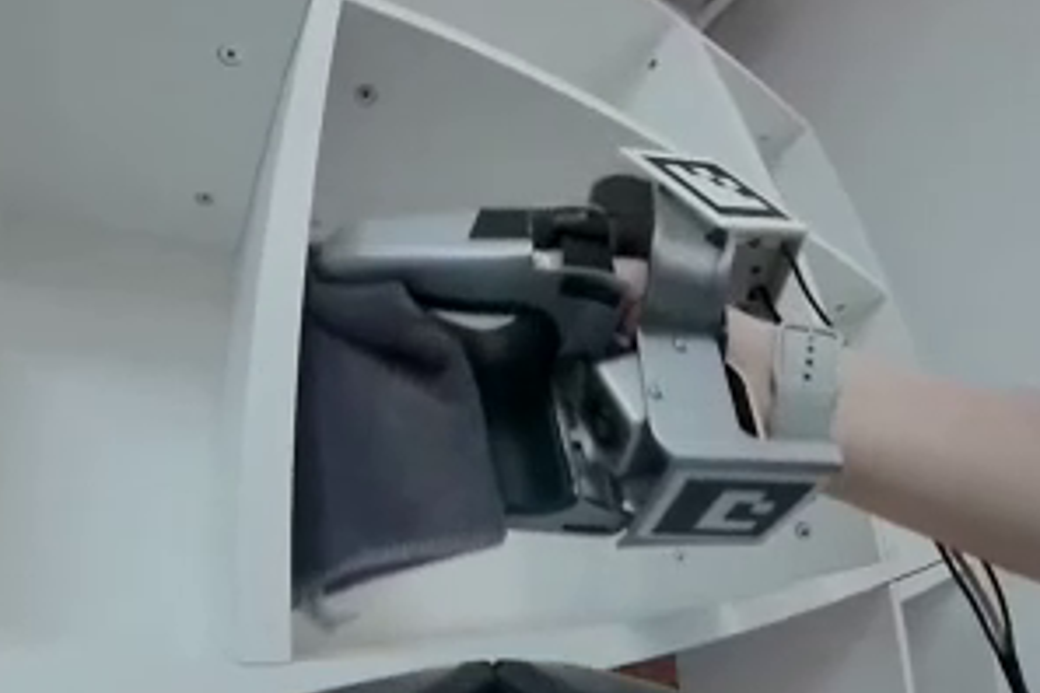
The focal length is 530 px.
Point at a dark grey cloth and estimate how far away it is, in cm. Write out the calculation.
Pixel: (393, 456)
Edge pixels: (400, 288), (400, 568)
Apparent size = 568 − 288 = 280 px
Real size ≈ 9.0 cm
Depth = focal length × real size / apparent size = 530 × 9.0 / 280 = 17.0 cm
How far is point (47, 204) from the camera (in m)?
0.32
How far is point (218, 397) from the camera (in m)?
0.37
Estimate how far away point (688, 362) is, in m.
0.16
